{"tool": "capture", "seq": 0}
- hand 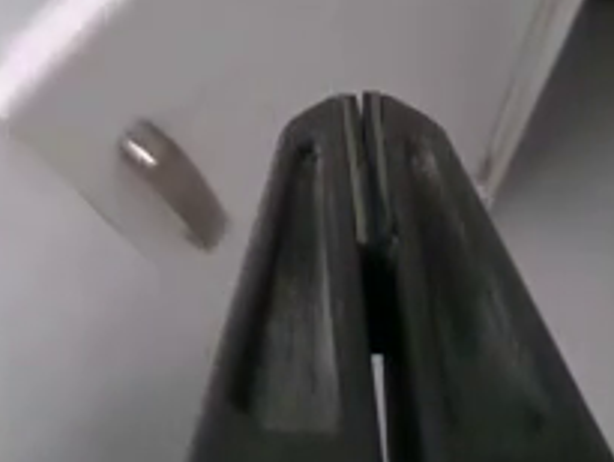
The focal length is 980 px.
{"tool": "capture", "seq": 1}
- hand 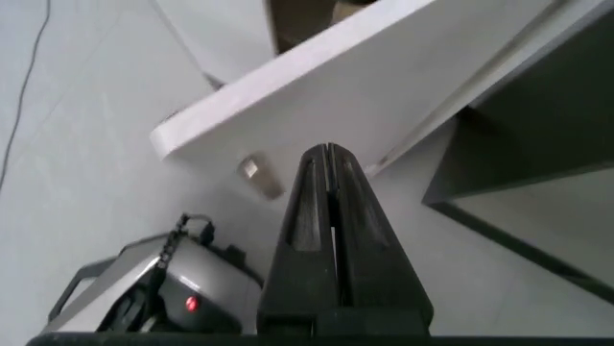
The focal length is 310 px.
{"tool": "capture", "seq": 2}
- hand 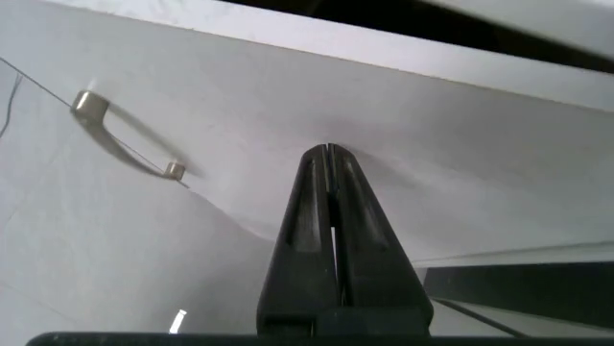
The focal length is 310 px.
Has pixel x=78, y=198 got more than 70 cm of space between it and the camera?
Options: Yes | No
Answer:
Yes
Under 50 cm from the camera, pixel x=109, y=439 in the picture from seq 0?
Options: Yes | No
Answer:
No
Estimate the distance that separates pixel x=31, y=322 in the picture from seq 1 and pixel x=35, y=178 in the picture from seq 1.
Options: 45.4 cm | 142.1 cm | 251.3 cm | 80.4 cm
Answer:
45.4 cm
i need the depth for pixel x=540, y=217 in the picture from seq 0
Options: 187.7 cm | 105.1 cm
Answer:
105.1 cm
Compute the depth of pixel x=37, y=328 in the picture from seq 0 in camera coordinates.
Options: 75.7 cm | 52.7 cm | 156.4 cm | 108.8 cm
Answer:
108.8 cm
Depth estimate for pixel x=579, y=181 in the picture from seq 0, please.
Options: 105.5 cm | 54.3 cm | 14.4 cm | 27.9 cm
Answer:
105.5 cm
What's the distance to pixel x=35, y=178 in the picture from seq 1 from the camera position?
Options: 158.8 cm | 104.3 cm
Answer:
104.3 cm
